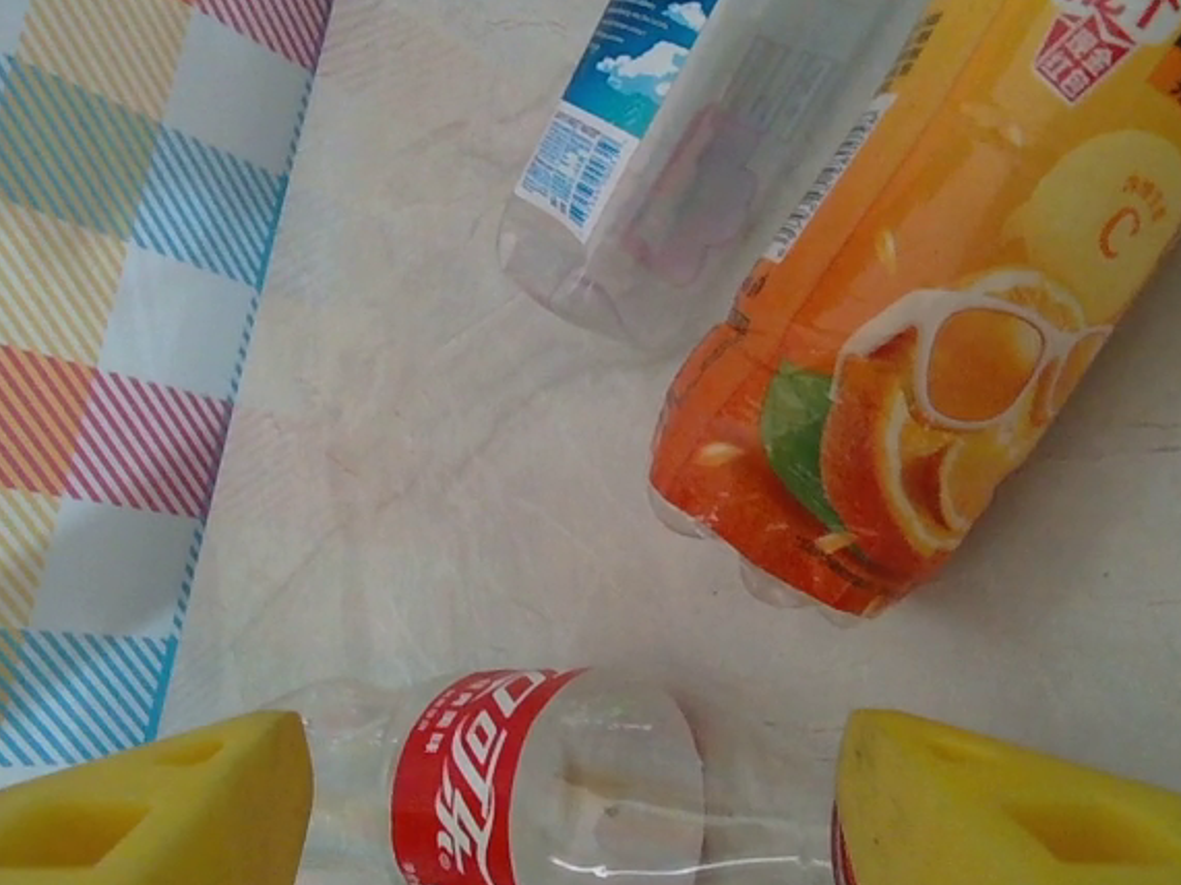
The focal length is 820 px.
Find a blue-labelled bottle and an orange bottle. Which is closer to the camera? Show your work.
Blue-labelled bottle: pixel (695, 114), depth ~ 19.4 cm
Orange bottle: pixel (923, 300), depth ~ 12.5 cm
Comparison: 12.5 < 19.4
Closer: orange bottle
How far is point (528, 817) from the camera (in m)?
0.159
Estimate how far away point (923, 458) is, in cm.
13.0
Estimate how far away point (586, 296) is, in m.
0.210
